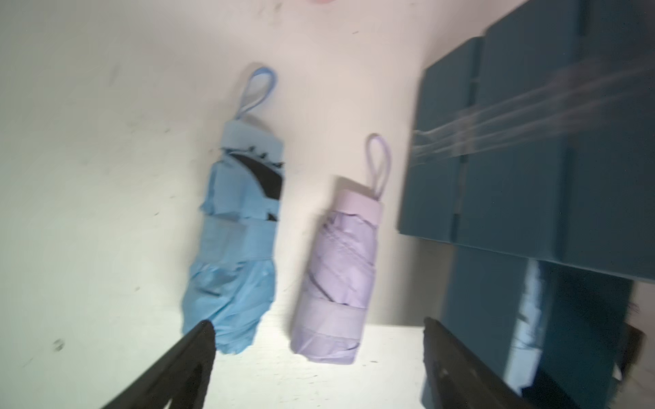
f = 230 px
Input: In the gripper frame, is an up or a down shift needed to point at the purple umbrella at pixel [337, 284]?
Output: down
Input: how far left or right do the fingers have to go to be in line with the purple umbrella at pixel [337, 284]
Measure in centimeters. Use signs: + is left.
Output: -1.4
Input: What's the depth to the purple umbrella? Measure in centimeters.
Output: 22.0
